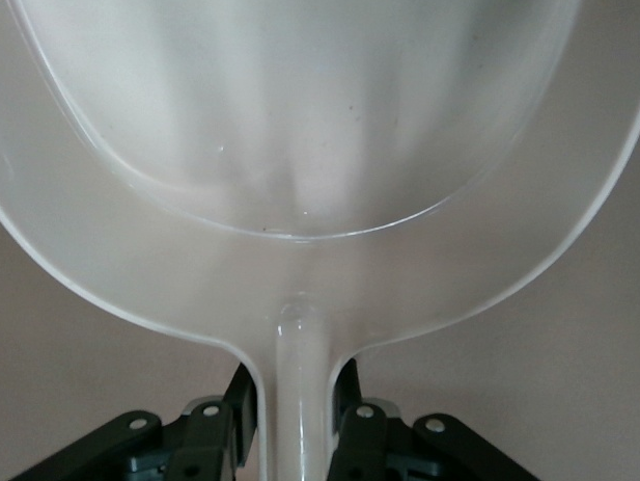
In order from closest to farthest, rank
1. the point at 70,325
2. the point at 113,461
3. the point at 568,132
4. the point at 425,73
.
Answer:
the point at 113,461 → the point at 568,132 → the point at 425,73 → the point at 70,325

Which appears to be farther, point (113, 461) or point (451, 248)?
point (451, 248)

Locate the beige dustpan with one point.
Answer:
(299, 115)

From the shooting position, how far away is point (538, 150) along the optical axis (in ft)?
0.469

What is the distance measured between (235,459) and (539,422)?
19.9cm

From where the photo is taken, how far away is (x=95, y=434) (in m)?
0.105

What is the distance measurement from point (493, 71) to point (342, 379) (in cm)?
12.7

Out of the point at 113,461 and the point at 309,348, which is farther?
the point at 309,348

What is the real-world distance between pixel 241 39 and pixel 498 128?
0.104m

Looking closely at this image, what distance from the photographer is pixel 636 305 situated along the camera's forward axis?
0.201 m

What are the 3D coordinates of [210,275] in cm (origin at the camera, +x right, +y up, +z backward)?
(-4.4, -1.4, -16.2)

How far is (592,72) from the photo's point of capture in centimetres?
12.9

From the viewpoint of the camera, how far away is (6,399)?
239 mm

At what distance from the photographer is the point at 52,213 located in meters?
0.142

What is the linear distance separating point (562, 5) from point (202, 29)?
128mm

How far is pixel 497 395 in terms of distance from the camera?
0.228 metres

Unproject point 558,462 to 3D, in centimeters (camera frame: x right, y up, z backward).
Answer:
(15.2, -14.1, -25.1)

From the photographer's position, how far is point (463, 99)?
0.513 feet
